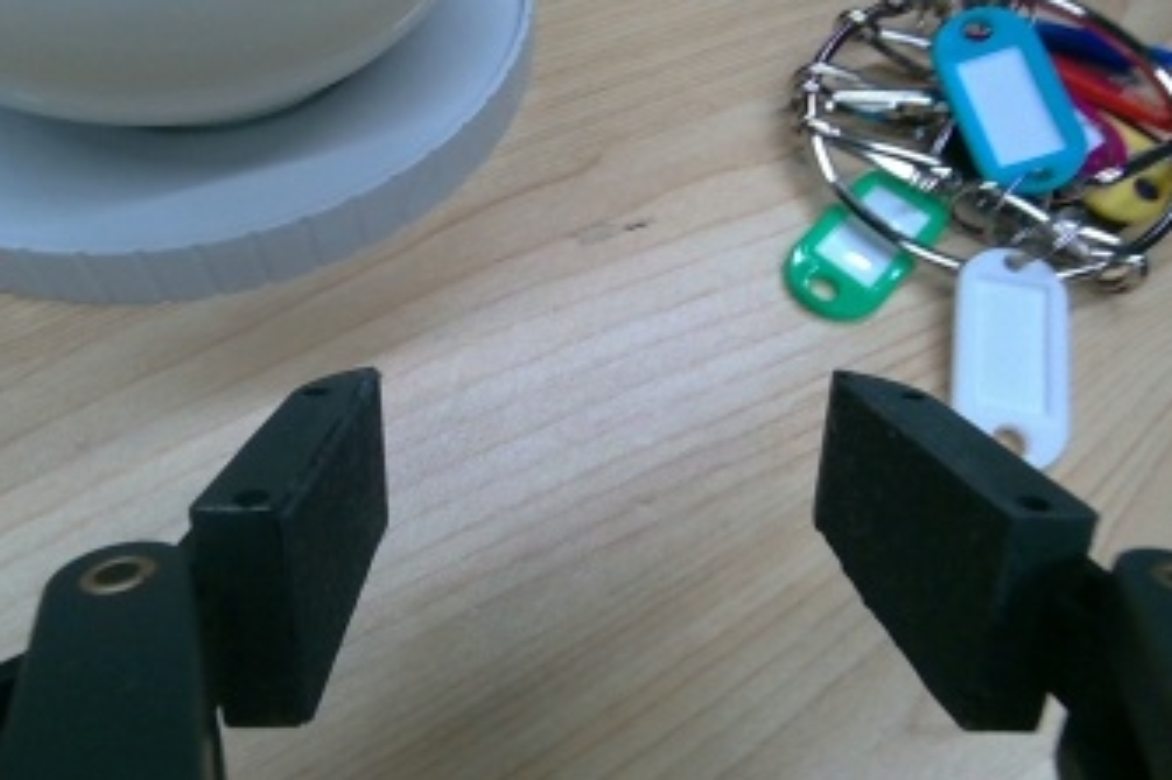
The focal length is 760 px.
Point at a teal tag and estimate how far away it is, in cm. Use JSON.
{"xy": [991, 61], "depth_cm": 16.8}
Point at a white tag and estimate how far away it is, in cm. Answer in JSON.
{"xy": [1012, 351], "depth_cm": 14.9}
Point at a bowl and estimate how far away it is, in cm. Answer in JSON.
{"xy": [96, 40], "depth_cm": 10.8}
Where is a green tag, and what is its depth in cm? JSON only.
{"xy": [848, 267], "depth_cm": 16.1}
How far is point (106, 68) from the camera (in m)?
0.114
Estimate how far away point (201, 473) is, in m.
0.133
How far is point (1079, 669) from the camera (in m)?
0.065
